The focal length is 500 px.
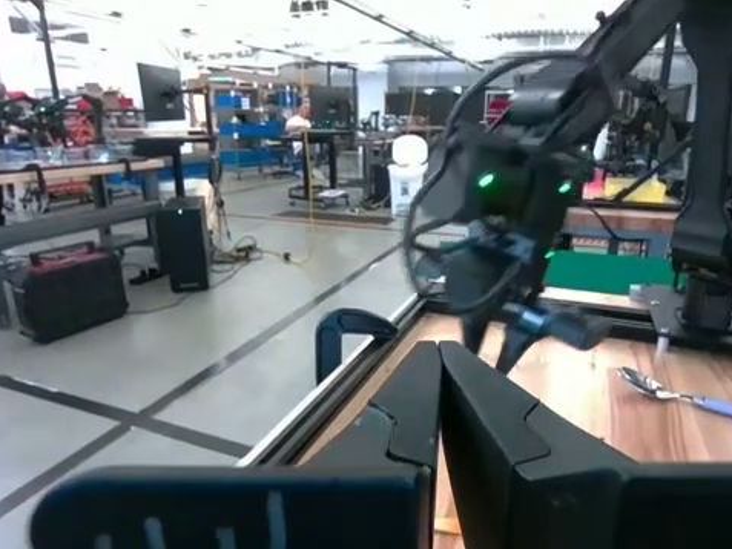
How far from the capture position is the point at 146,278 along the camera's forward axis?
373.9cm

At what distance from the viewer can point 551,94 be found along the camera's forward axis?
0.384m

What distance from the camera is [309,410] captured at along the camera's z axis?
1.513 feet

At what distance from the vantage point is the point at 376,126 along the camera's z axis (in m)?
5.261

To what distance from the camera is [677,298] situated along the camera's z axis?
0.690 m

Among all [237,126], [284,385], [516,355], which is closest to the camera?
[516,355]

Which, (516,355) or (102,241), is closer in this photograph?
(516,355)

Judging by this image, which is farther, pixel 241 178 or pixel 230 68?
pixel 241 178

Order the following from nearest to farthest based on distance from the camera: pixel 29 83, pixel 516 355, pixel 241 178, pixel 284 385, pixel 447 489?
pixel 447 489 → pixel 516 355 → pixel 284 385 → pixel 29 83 → pixel 241 178

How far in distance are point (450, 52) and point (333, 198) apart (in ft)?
6.588

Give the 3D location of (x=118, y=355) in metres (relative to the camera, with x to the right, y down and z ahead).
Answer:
(-1.242, 0.407, 2.566)

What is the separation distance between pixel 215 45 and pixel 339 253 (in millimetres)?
2600

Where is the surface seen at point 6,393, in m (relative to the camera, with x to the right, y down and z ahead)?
(-1.551, 0.516, 2.219)

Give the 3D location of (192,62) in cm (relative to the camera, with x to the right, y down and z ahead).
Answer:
(-175.2, -215.8, 514.1)

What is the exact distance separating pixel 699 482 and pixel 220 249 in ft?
14.542

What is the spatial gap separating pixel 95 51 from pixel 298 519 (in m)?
5.597

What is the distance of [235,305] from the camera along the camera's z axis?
10.570ft

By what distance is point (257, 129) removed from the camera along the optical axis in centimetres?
550.1

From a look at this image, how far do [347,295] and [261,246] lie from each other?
1638 millimetres

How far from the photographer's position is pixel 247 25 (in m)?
5.031

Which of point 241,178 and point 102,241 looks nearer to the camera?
point 102,241

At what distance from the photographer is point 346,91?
17.054ft

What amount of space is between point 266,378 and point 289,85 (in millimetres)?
3915
